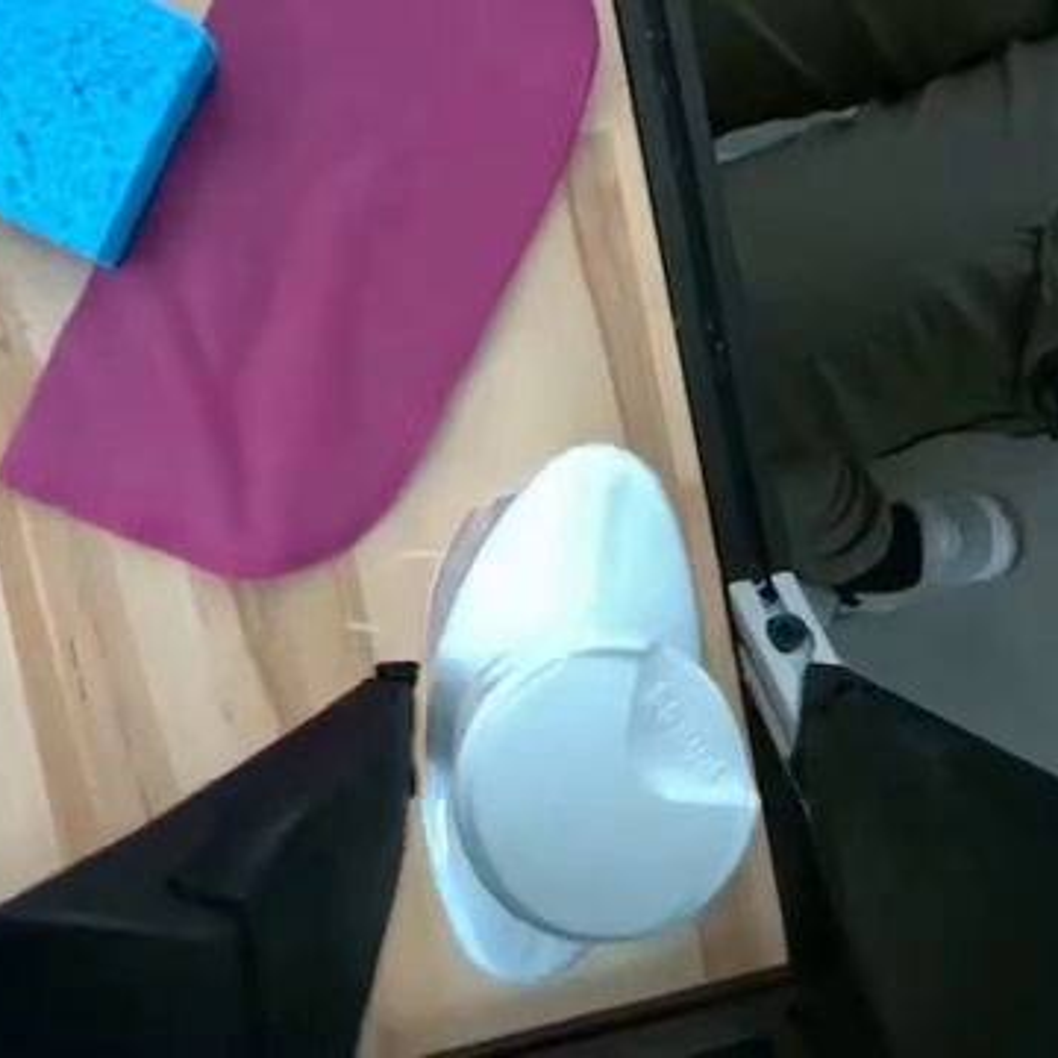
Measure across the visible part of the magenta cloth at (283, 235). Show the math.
True size ≈ 8.9 cm
Edge pixels: (163, 179), (482, 328)
Size in the image = √((482 - 163)² + (328 - 179)²) = 352 px
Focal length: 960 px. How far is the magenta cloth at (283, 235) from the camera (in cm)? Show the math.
Distance from the camera = focal length · true size / size in the image = 960 · 8.9 / 352 = 24.3 cm
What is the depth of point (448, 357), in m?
0.250
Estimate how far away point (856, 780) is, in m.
0.091
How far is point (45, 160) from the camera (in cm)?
22.1
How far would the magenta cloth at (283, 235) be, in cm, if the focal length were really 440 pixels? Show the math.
Distance from the camera = focal length · true size / size in the image = 440 · 8.9 / 352 = 11.1 cm
